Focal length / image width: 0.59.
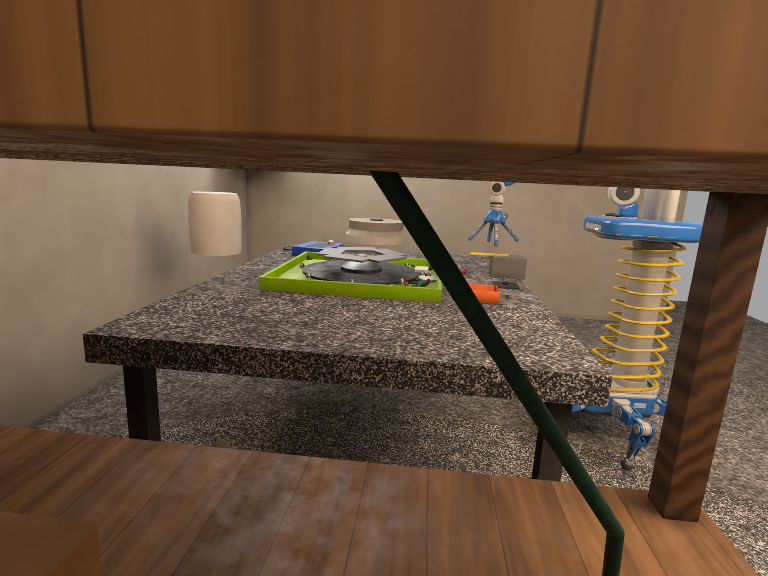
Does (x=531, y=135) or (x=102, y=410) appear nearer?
(x=531, y=135)

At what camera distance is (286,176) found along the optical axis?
13.746 feet

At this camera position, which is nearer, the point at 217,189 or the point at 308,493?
the point at 308,493

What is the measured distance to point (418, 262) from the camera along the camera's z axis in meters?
2.293

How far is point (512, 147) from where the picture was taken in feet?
0.354

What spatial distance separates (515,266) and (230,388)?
64.38 inches

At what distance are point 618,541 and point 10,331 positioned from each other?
2277mm

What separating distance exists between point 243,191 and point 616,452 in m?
3.554

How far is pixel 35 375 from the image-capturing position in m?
2.048

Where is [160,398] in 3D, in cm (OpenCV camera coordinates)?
(-115.1, 56.9, 236.3)

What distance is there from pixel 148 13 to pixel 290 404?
2.392 metres

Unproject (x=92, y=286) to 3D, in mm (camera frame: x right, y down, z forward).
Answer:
(-1501, -8, 2364)

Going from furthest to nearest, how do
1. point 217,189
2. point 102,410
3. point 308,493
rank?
point 217,189
point 102,410
point 308,493

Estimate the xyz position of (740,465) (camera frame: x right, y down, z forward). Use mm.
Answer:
(1567, 780, 2018)

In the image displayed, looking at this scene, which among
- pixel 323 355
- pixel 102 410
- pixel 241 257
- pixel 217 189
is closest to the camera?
pixel 323 355

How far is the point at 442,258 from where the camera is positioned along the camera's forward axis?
440 millimetres

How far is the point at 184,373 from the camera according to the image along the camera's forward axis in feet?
8.759

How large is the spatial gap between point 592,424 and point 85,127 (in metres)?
2.572

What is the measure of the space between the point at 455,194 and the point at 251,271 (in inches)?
97.72

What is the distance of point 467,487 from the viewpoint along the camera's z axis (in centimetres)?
86.9

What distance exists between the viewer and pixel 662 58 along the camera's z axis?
0.329ft

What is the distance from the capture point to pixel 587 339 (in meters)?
3.634

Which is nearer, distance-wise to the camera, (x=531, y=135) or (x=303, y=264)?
(x=531, y=135)
